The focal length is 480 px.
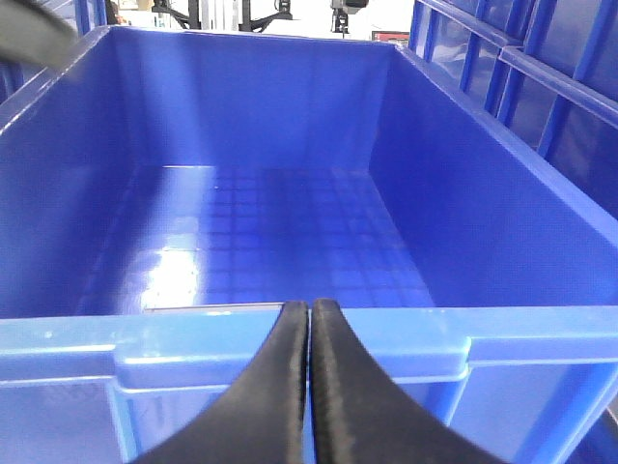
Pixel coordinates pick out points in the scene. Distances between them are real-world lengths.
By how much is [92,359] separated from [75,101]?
1.056ft

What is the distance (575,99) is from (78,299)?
20.12 inches

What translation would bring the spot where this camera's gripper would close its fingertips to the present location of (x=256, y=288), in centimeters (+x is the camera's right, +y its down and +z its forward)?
(-4.7, 3.6, 31.3)

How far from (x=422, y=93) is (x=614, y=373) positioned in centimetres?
32.9

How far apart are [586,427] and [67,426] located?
0.228 m

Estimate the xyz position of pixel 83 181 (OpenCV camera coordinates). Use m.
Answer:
(-0.201, -0.031, 0.431)

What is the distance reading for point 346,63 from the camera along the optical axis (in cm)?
57.0

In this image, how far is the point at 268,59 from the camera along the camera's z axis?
0.556 metres

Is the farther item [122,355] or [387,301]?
[387,301]

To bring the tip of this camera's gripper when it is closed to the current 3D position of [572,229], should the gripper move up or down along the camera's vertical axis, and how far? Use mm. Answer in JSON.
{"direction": "up", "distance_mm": 22}

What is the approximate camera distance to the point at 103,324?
0.167m

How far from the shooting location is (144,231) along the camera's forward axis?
19.63 inches

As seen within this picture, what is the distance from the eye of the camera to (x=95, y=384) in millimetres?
170

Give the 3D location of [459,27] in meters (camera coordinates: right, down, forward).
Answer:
(0.248, -0.309, 0.793)

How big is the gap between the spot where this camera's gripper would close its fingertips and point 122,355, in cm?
7.4

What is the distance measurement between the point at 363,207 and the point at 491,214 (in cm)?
23.8

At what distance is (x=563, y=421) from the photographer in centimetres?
22.6

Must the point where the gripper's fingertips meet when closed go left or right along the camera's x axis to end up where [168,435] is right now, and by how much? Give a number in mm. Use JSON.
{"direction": "left", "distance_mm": 57}

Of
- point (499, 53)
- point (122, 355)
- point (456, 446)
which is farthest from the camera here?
point (499, 53)

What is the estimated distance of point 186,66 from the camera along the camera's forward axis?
1.807ft

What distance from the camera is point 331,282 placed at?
446mm

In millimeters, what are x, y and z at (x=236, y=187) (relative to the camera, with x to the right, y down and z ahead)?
(-89, -35, 586)

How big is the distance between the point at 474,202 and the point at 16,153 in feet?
1.050

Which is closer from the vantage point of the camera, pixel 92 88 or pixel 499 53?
pixel 92 88

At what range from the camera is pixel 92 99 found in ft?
1.498

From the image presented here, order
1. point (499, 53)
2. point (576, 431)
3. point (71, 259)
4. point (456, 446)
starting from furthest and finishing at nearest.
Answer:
1. point (499, 53)
2. point (71, 259)
3. point (576, 431)
4. point (456, 446)
